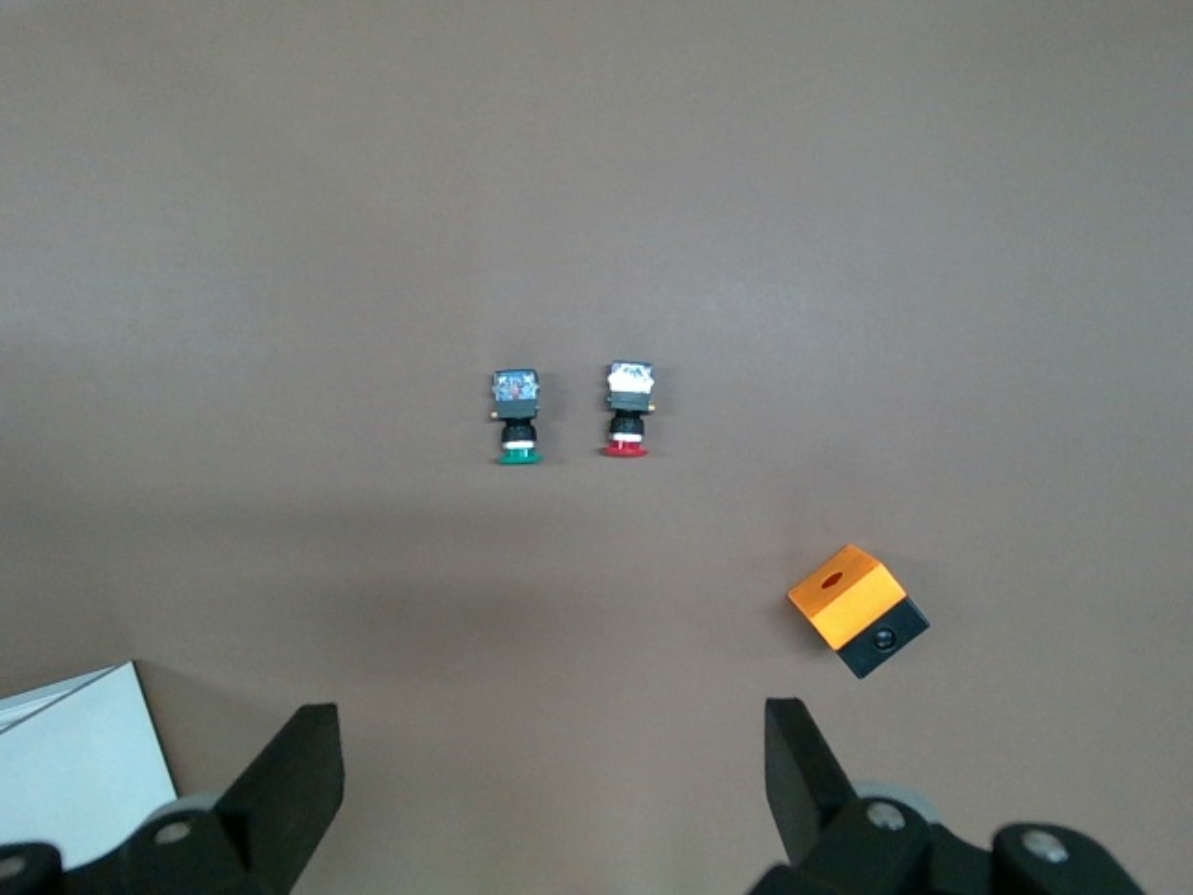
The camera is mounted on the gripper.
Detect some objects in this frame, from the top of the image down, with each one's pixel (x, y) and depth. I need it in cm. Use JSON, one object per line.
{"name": "orange and black box", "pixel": [852, 599], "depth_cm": 55.7}
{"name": "white paper box", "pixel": [82, 763], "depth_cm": 56.6}

